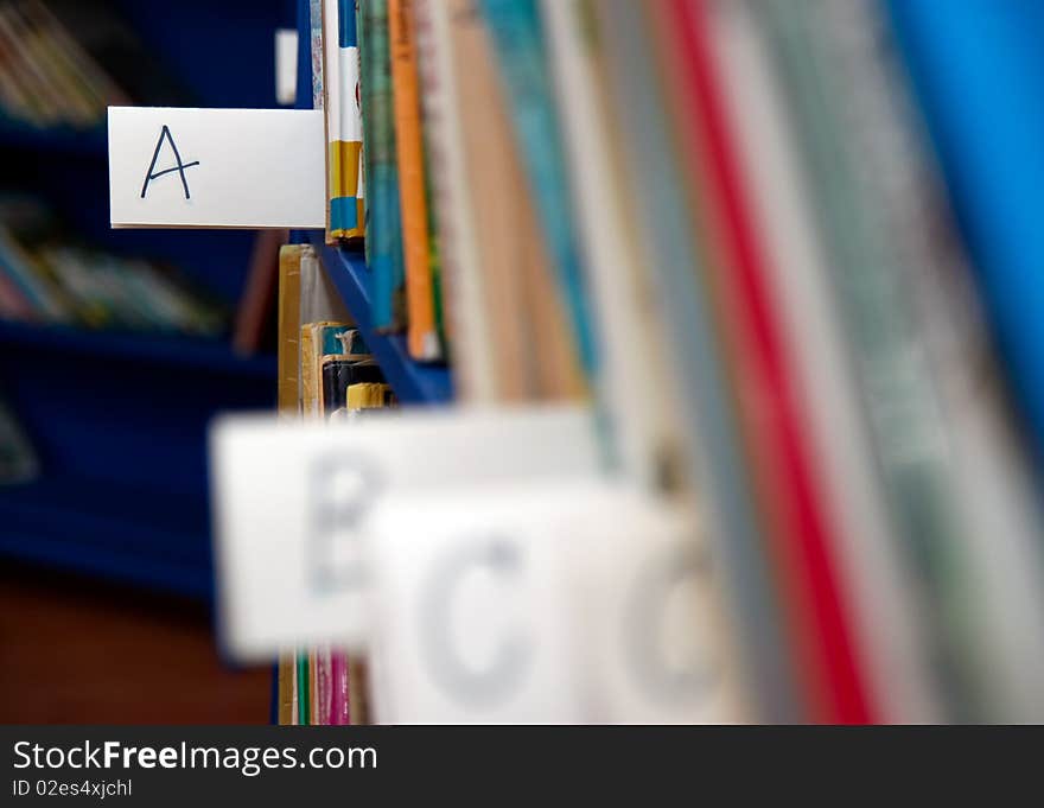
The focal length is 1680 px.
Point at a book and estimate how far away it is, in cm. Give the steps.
Pixel: (290, 330)
Opposite edges: (287, 417), (291, 245)
Span in pixels = √((291 - 287)² + (417 - 245)²) = 172 px
Real span ≈ 8.7 cm
Distance = focal length · real span / span in pixels = 1680 · 8.7 / 172 = 85.0 cm
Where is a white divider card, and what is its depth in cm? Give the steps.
Pixel: (338, 496)
Opposite edges: (221, 567), (580, 407)
Span in pixels = √((580 - 221)² + (567 - 407)²) = 393 px
Real span ≈ 9.3 cm
Distance = focal length · real span / span in pixels = 1680 · 9.3 / 393 = 39.8 cm
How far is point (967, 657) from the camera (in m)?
0.35
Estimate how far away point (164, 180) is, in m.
0.71
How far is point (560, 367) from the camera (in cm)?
41.7
